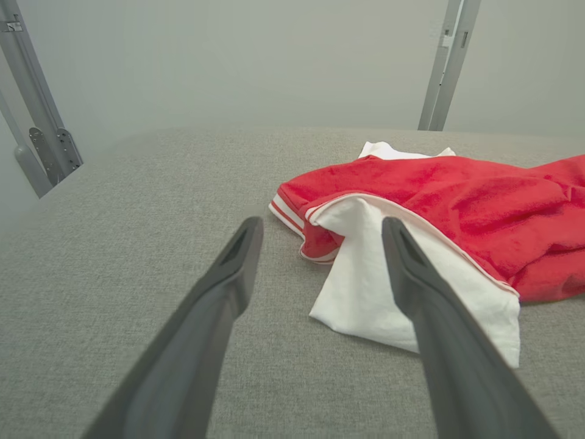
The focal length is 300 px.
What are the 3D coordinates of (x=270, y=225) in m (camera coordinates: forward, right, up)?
(0.276, -0.020, -0.005)

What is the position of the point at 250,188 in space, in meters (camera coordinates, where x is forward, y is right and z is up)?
(0.324, -0.045, 0.033)

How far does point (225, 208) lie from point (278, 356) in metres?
0.156

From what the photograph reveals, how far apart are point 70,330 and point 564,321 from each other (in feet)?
1.136

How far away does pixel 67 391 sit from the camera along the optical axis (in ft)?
0.588

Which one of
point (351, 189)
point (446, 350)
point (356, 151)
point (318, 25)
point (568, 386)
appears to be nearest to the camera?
point (446, 350)

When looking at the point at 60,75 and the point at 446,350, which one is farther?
the point at 60,75

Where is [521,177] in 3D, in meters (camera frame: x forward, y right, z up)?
(0.260, 0.213, 0.039)

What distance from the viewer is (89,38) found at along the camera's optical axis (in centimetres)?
68.7

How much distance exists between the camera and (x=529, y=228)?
0.752 ft

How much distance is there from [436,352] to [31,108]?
3.233 feet

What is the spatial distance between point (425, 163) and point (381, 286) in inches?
6.43

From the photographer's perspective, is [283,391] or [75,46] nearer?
[283,391]

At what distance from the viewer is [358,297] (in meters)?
0.194

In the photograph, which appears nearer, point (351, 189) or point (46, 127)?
point (351, 189)

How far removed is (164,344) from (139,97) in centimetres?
86.3

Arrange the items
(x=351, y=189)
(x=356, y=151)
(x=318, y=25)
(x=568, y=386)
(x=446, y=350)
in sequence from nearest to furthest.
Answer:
(x=446, y=350), (x=568, y=386), (x=351, y=189), (x=356, y=151), (x=318, y=25)

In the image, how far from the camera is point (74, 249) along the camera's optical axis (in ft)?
0.860

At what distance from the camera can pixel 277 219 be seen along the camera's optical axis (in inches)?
11.14

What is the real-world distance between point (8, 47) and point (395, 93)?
0.931 metres

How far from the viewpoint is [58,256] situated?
257mm

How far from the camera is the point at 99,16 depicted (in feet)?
2.168

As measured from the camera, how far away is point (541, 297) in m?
0.205
